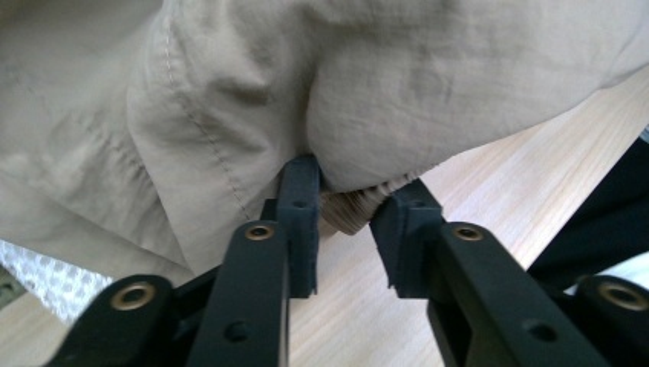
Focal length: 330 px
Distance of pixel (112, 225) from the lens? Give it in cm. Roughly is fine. Looks like 12 cm.
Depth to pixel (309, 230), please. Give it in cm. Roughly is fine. Roughly 8 cm.
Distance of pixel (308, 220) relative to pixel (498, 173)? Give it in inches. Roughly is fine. My estimate is 5 in.
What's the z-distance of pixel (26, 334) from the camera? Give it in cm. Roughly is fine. Looks like 13 cm.
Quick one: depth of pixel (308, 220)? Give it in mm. Roughly 77 mm from the viewpoint.
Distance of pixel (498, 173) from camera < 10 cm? no
